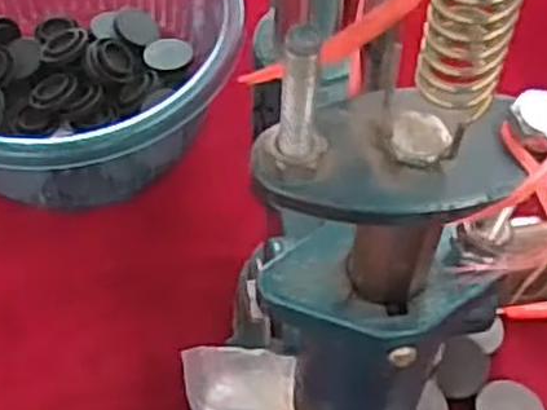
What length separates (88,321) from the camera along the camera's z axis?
1.583ft

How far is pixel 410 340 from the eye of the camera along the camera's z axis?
0.806 feet

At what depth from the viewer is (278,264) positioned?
257 millimetres

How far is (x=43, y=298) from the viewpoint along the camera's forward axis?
48.9cm

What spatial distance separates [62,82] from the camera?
1.828 feet

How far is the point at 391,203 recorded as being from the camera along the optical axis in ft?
0.664
